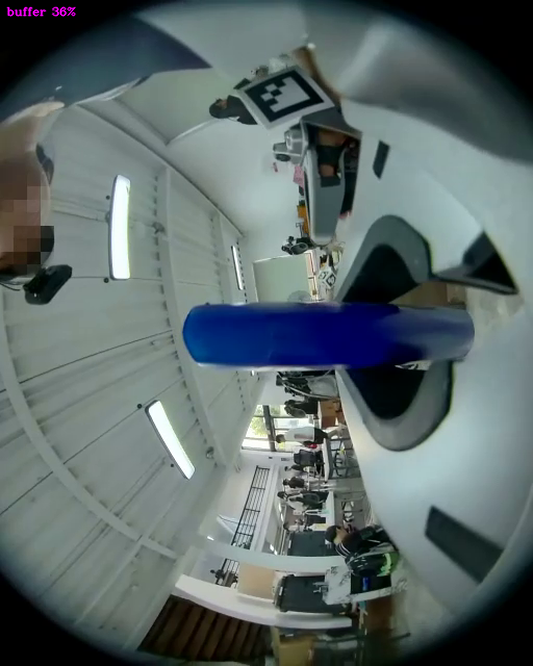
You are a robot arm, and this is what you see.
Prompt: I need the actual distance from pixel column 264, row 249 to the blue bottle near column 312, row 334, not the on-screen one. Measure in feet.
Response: In the real scene, pixel column 264, row 249 and the blue bottle near column 312, row 334 are separated by 18.3 ft, point to point.

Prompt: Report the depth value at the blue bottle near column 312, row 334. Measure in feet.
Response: Measured from the camera, the blue bottle near column 312, row 334 is 0.2 ft away.

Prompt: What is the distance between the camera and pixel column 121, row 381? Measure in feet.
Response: Seen from the camera, pixel column 121, row 381 lies at a depth of 4.0 ft.

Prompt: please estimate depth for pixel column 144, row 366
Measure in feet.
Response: By my estimate, pixel column 144, row 366 is 5.0 ft from the camera.

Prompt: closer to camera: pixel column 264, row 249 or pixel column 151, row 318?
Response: Checking pixel column 264, row 249 against pixel column 151, row 318, the one with less depth is pixel column 151, row 318.

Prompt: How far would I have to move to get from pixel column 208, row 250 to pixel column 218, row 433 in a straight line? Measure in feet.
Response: Pixel column 218, row 433 lies at a distance from pixel column 208, row 250 of about 12.7 ft.

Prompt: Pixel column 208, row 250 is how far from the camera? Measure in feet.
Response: In camera coordinates, pixel column 208, row 250 has a depth of 10.2 ft.

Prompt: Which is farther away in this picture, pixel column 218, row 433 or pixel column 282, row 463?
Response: Of pixel column 218, row 433 and pixel column 282, row 463, the more remote from the camera is pixel column 282, row 463.

